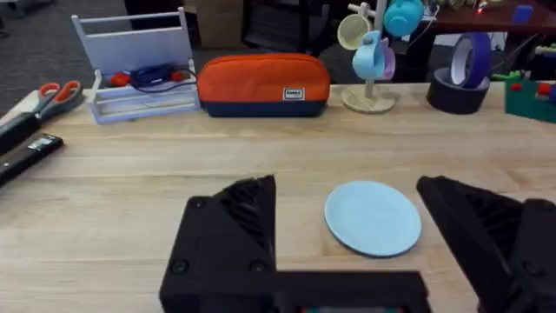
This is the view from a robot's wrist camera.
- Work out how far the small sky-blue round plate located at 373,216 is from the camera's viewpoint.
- 15.3 in
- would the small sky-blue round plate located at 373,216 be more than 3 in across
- Yep
